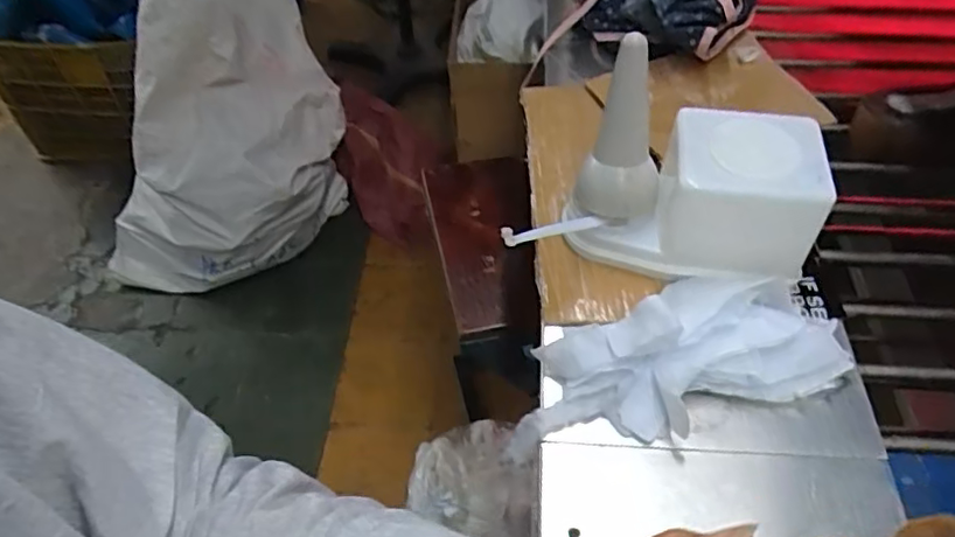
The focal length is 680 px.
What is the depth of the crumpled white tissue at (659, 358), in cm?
50.9
